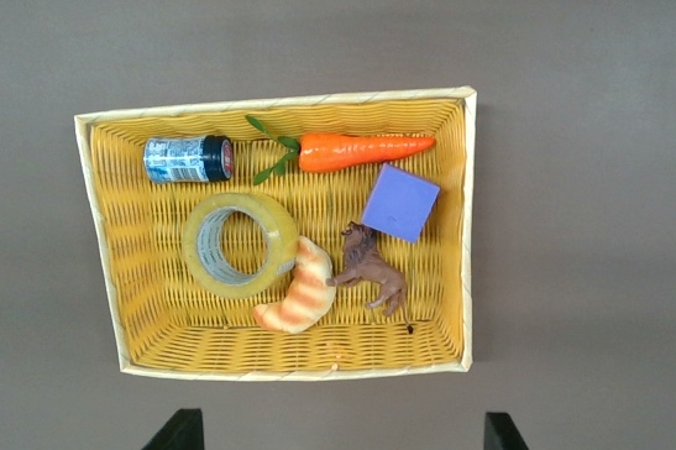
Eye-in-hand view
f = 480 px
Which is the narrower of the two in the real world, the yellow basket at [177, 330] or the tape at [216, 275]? tape
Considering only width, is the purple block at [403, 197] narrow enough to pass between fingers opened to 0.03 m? no
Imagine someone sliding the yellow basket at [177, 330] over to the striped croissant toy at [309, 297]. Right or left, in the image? right
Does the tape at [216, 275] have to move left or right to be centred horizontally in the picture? right
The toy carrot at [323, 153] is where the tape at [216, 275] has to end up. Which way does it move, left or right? right
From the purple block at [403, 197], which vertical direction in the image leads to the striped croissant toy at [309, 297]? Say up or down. down
